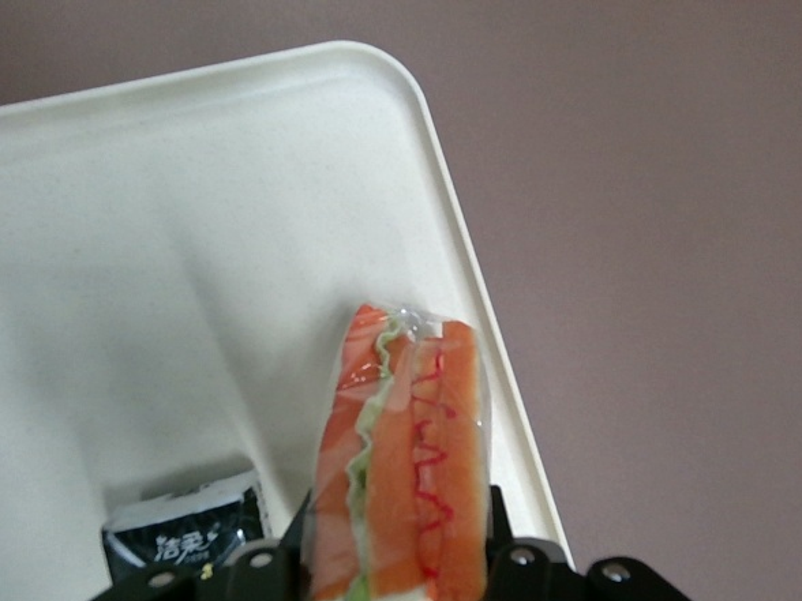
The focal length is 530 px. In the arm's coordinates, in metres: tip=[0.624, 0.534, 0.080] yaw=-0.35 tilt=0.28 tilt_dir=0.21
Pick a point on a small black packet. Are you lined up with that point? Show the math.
Small black packet: pixel (184, 538)
Going straight down, the gripper lands at: (409, 508)
Error right in the image ≈ -0.074 m
Error up in the image ≈ -0.022 m
Image right, in the arm's axes = (cos(yaw), sin(yaw)) = (cos(-0.35), sin(-0.35)) = (0.939, -0.343)
Image up, in the arm's axes = (-sin(yaw), cos(yaw)) = (0.343, 0.939)
Move = error right * image right + error up * image up = -0.074 * (0.939, -0.343) + (-0.022) * (0.343, 0.939) = (-0.077, 0.005) m
New position = tip + move = (0.624, 0.534) + (-0.077, 0.005) = (0.547, 0.539) m
Length of the move = sqrt((-0.077)^2 + 0.005^2) = 0.077 m
Lined up (within 0.02 m)? 0.077 >= 0.02, so no
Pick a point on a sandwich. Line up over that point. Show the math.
Sandwich: pixel (403, 450)
Going straight down, the gripper lands at: (409, 508)
Error right in the image ≈ -0.005 m
Error up in the image ≈ 0.023 m
Image right, in the arm's axes = (cos(yaw), sin(yaw)) = (cos(-0.35), sin(-0.35)) = (0.939, -0.343)
Image up, in the arm's axes = (-sin(yaw), cos(yaw)) = (0.343, 0.939)
Move = error right * image right + error up * image up = -0.005 * (0.939, -0.343) + 0.023 * (0.343, 0.939) = (0.003, 0.023) m
New position = tip + move = (0.624, 0.534) + (0.003, 0.023) = (0.627, 0.557) m
Length of the move = sqrt(0.003^2 + 0.023^2) = 0.023 m
Already lined up (within 0.02 m)? 0.023 >= 0.02, so no
